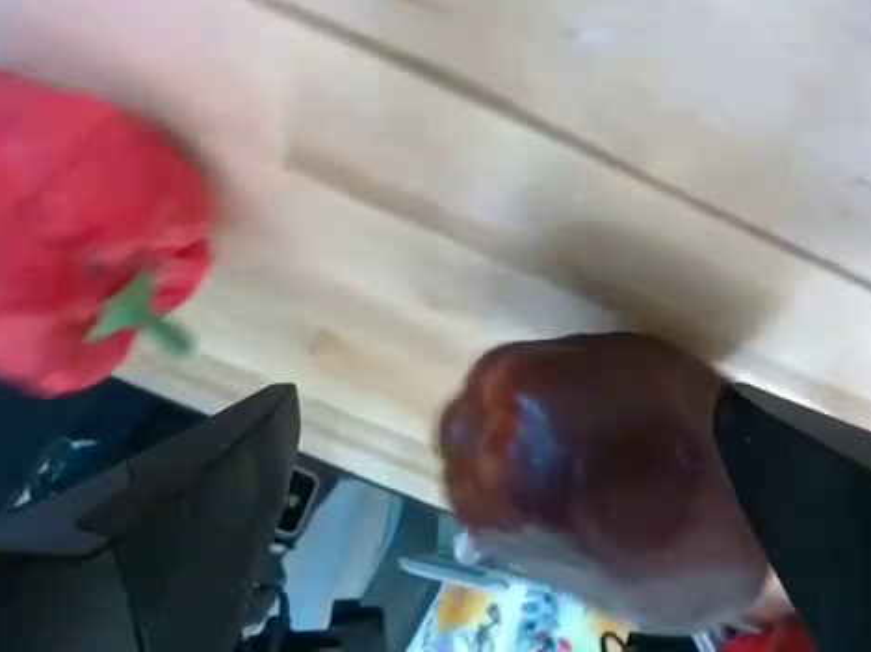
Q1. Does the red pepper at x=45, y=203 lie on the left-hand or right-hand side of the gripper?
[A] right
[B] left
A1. B

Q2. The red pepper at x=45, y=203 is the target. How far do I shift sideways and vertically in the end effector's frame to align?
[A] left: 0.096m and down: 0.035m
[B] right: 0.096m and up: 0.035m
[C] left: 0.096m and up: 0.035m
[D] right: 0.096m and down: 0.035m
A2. C

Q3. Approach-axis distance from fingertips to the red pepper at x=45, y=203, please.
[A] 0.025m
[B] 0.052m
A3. A

